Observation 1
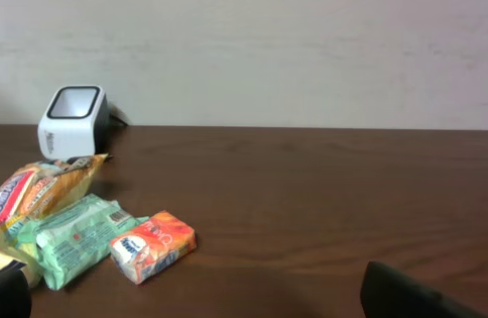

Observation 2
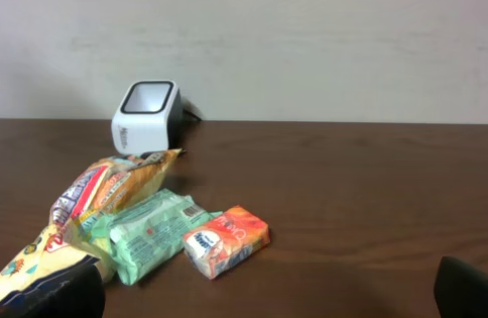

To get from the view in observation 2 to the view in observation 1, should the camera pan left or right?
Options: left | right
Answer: right
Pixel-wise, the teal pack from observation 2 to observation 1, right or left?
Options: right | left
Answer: left
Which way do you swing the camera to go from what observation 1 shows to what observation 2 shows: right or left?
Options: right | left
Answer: left
